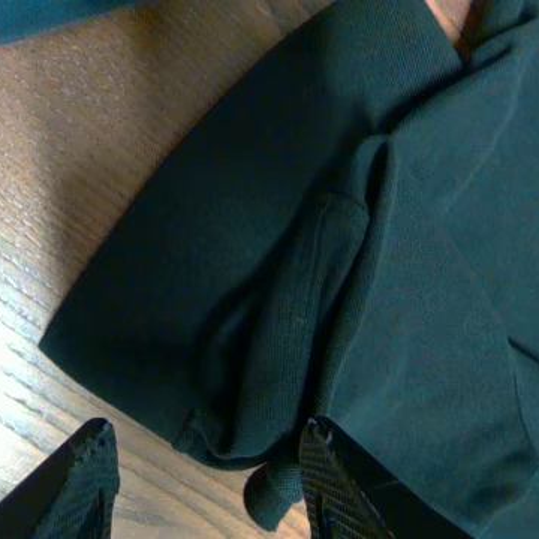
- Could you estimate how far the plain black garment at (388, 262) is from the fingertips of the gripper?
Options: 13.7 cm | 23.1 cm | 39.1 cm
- 13.7 cm
